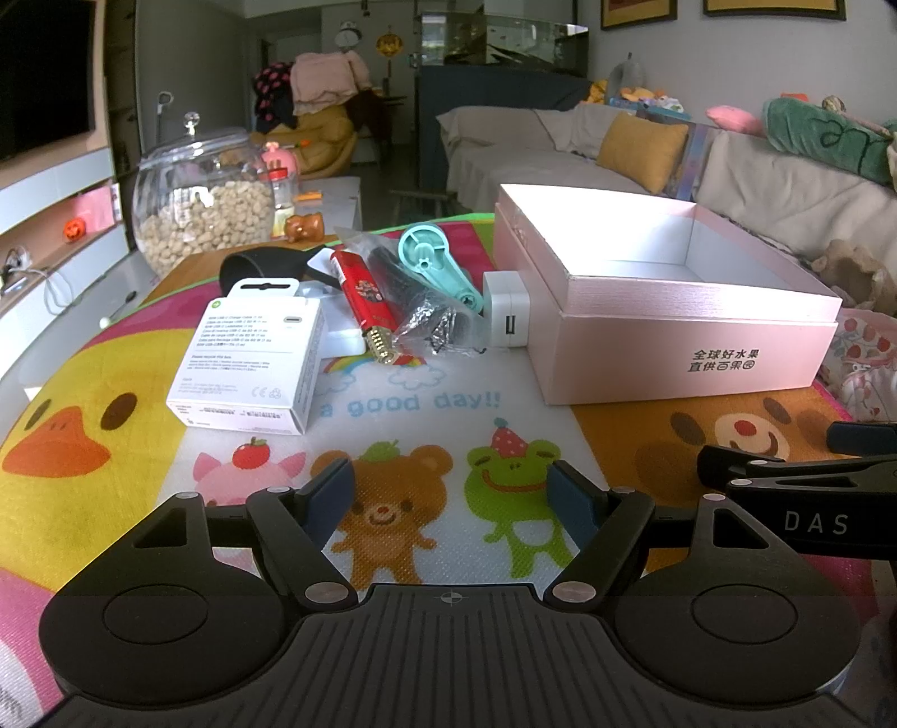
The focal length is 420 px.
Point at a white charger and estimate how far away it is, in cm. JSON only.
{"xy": [507, 316], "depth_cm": 23.0}
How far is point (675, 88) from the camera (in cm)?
128.4
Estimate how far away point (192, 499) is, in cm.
8.3
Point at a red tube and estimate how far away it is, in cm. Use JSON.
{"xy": [365, 295], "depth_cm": 23.0}
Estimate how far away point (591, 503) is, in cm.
10.4
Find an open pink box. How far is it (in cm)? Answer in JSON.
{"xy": [689, 330], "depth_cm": 17.8}
